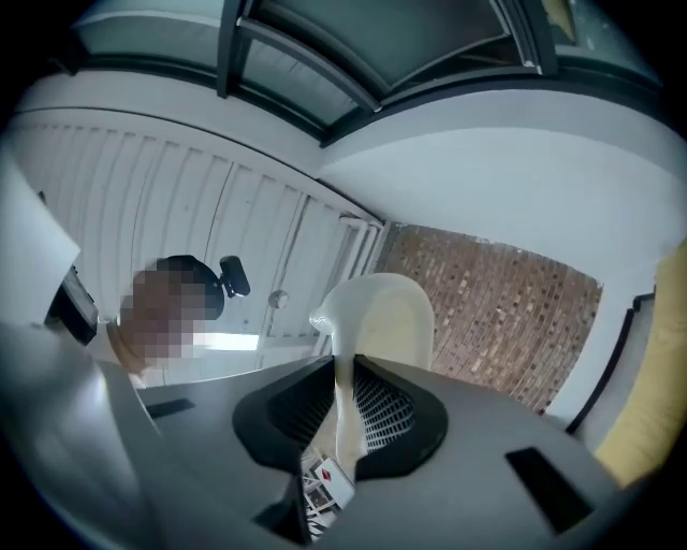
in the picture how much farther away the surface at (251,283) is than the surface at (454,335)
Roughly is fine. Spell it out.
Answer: three hundred ninety-seven millimetres
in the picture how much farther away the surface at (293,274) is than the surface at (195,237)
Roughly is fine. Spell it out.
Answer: seven hundred twenty-three millimetres
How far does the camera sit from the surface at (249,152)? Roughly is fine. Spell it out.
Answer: one thousand thirty-eight millimetres
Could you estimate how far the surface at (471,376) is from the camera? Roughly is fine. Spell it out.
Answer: one thousand thirty-three millimetres
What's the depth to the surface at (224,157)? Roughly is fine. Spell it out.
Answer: one thousand sixty-three millimetres
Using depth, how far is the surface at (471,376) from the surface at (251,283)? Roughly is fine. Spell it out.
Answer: two thousand three hundred fourteen millimetres
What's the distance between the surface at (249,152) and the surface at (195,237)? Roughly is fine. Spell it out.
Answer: nine hundred seven millimetres
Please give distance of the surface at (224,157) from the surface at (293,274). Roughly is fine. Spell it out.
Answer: one thousand four hundred fourteen millimetres
